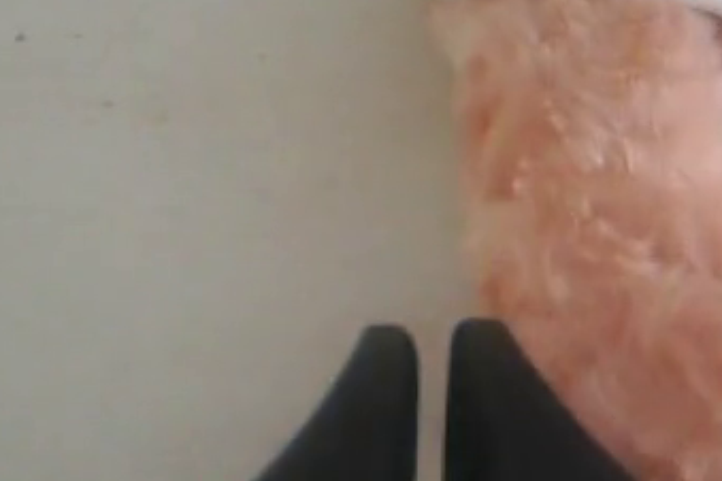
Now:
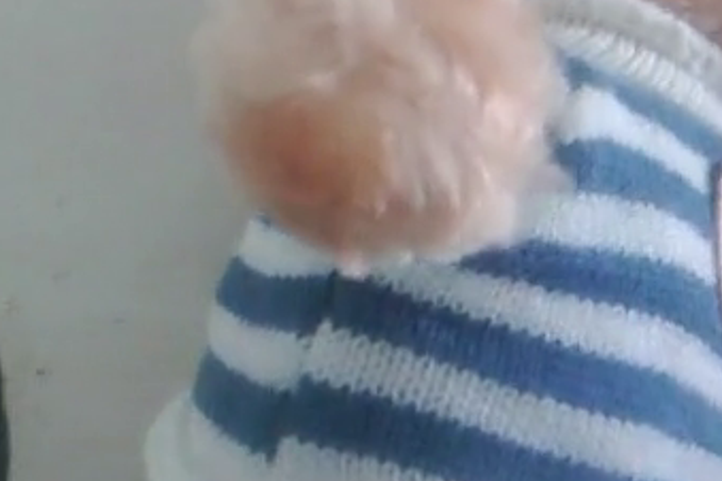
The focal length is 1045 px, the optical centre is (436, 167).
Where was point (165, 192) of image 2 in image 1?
out of view
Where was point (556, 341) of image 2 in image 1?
out of view
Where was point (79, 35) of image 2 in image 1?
out of view
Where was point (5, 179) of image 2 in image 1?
out of view
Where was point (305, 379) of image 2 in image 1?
out of view
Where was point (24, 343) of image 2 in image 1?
out of view
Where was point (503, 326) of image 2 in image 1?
out of view
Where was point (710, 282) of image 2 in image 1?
out of view
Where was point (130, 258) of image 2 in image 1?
out of view
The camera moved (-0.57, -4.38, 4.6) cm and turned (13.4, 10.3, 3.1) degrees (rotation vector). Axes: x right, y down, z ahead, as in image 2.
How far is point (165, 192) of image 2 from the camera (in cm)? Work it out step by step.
Same point in image 1: out of view, so can't triangulate
Depth by eye ≈ 25.3 cm
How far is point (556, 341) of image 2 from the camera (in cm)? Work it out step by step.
Same point in image 1: out of view, so can't triangulate
Depth by eye ≈ 16.0 cm
